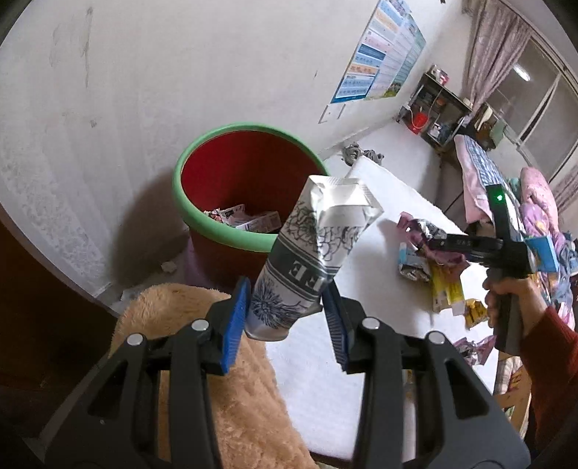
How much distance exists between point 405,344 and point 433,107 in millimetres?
2996

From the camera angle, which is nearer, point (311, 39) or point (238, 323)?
point (238, 323)

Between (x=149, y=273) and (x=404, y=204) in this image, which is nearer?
(x=404, y=204)

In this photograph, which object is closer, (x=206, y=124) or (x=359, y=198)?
(x=359, y=198)

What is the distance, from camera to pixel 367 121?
1.352 meters

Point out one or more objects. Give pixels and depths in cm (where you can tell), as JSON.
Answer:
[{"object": "red sleeve", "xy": [549, 354]}, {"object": "red bin", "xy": [248, 186], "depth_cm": 46.2}, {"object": "silver coffee pouch", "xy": [307, 259], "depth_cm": 9.6}, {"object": "white tabletop", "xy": [318, 380], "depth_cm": 20.7}, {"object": "fuzzy tan blanket", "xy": [233, 380], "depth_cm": 12.5}]

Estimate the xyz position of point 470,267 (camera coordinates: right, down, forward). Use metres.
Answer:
(0.427, 0.083, 0.403)

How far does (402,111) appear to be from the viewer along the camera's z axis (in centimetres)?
207.8

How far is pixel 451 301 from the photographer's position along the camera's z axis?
11.14 inches

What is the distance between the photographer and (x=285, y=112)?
0.601 metres

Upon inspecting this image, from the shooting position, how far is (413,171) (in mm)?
1545

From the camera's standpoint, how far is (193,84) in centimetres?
31.1

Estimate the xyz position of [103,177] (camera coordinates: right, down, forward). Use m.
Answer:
(-0.329, -0.096, 0.291)

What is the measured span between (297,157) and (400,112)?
2.481 meters

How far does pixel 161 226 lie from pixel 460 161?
1745mm

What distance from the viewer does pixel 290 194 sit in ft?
1.408

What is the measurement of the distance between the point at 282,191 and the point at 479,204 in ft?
2.623

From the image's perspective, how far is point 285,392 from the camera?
0.191 m
